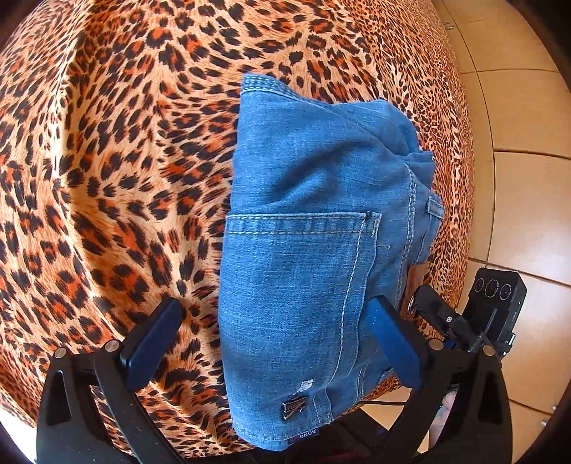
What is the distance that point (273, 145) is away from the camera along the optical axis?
3.40 inches

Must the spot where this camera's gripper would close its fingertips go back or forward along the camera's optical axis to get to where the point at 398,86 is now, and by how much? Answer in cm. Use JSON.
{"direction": "forward", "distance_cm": 4.3}

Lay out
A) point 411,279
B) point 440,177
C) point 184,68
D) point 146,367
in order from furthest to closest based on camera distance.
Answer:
point 440,177 > point 411,279 > point 184,68 > point 146,367

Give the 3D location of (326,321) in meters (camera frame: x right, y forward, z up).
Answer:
(0.025, 0.101, -0.043)

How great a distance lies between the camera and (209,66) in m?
0.096

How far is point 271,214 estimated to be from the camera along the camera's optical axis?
0.089 metres

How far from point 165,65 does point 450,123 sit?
1.330 ft

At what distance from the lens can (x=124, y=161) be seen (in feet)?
0.285

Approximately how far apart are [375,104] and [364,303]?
0.139 meters

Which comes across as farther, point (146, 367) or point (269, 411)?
point (269, 411)

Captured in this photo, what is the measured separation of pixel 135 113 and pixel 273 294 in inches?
4.50

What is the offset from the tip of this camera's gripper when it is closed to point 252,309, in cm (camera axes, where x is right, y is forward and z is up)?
(-1.0, -3.8, 0.2)

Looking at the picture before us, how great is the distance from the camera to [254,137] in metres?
0.087

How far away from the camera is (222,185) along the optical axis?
11.2 centimetres

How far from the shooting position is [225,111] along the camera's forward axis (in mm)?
106

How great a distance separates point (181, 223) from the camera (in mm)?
105

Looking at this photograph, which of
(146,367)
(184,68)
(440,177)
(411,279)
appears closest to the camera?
(146,367)

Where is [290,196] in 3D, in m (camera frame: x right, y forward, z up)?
(0.006, 0.090, 0.016)

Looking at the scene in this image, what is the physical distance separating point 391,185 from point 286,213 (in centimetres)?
6.7

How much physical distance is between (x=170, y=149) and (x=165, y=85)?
0.039m

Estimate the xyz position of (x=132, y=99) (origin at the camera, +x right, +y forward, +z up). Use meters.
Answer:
(-0.076, 0.081, 0.071)

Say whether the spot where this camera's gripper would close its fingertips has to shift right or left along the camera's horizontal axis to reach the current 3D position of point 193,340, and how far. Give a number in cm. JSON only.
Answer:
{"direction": "left", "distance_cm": 5.0}

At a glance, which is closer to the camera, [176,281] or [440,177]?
[176,281]

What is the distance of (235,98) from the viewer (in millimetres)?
107

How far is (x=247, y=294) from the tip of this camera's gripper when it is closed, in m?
0.041

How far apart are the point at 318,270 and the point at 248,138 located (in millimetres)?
66

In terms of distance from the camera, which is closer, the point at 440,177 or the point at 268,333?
the point at 268,333
